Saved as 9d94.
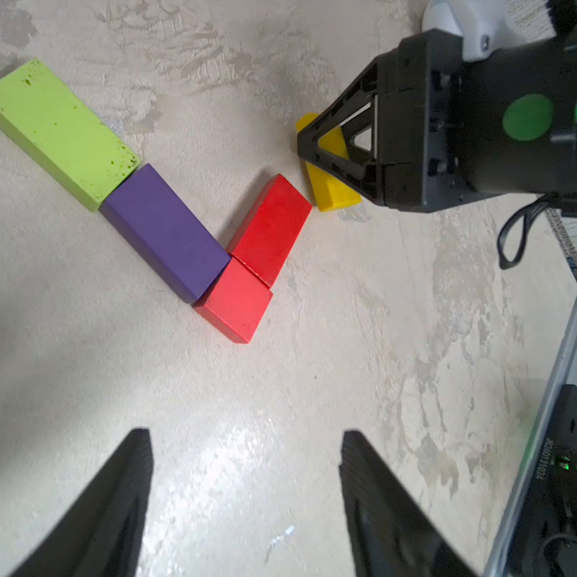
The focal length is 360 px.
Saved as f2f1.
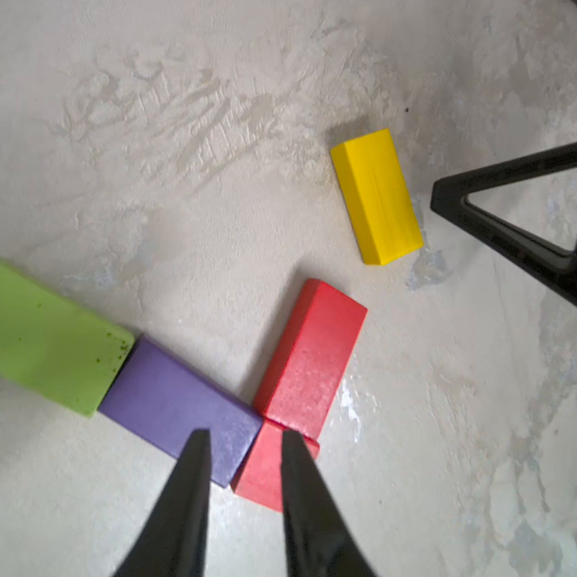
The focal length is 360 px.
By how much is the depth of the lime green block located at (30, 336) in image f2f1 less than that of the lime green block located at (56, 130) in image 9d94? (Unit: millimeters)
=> 31 millimetres
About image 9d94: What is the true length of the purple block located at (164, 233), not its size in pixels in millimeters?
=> 61 millimetres
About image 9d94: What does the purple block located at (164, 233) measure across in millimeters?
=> 31 millimetres
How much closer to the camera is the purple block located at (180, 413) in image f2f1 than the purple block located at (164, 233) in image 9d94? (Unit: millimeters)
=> 30 millimetres
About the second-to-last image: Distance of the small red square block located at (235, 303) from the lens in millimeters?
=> 183 millimetres
